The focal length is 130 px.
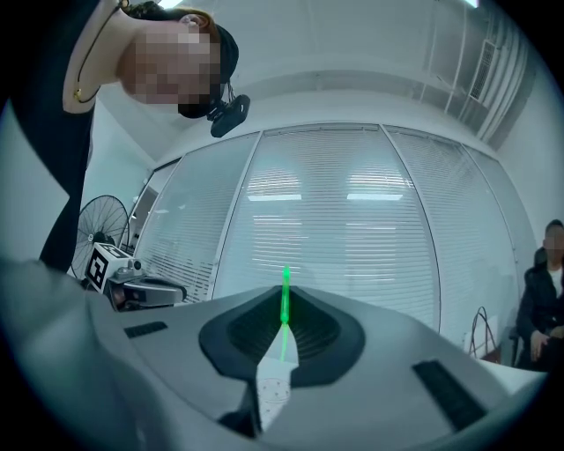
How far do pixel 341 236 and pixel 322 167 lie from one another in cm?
45.5

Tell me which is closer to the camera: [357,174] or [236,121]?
[236,121]

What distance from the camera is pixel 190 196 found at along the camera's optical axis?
92.2cm

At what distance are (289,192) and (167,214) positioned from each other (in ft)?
3.377

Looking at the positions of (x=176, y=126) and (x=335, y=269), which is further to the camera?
(x=176, y=126)

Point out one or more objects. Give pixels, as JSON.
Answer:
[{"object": "stick", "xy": [284, 302]}]

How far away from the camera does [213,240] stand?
0.699m

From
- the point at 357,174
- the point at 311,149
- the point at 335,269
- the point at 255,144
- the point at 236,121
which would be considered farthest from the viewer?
the point at 255,144

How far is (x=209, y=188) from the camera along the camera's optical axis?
35.41 inches

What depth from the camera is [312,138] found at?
3.094 ft

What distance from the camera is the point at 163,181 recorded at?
1.355 m

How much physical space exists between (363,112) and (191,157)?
188.6 cm

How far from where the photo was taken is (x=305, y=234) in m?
0.625

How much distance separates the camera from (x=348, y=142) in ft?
2.798

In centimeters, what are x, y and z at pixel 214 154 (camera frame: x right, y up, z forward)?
(-66.9, 65.4, 111.1)

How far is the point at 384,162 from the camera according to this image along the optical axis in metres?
0.708

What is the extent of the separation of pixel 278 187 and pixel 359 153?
1.969ft

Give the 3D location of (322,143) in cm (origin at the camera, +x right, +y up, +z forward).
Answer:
(28.9, 60.0, 89.6)
